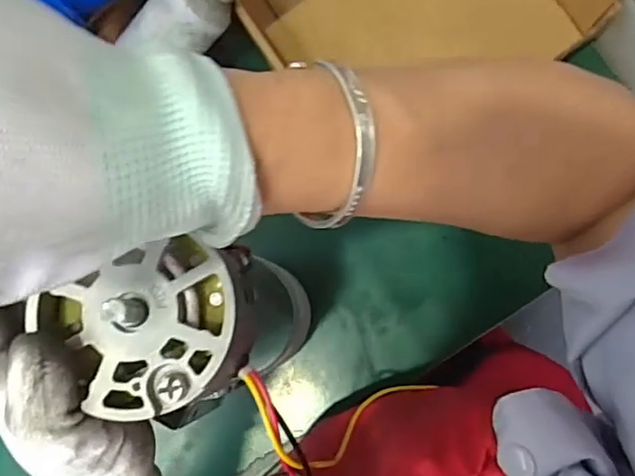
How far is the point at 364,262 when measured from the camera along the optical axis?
466mm

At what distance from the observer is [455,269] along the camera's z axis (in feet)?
1.48

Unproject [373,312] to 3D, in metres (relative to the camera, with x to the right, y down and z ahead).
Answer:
(0.048, 0.061, 0.465)

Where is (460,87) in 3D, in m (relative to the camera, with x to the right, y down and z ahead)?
(0.047, -0.048, 0.187)

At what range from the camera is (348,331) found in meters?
0.47

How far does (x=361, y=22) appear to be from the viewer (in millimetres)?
490

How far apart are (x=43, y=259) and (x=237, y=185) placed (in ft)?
0.15

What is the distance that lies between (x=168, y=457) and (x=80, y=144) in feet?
1.30

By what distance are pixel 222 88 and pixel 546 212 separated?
0.451ft

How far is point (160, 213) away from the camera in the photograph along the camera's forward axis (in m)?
0.14

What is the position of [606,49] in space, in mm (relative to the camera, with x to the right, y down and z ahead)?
(237, -153, 463)

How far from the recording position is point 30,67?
0.12 meters

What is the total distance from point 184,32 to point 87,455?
30.2 centimetres

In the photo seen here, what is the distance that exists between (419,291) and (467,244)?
53 millimetres

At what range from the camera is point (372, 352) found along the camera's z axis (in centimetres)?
46.1

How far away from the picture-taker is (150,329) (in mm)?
223

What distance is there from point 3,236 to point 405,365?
1.249 feet

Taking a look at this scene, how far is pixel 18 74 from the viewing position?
114 mm
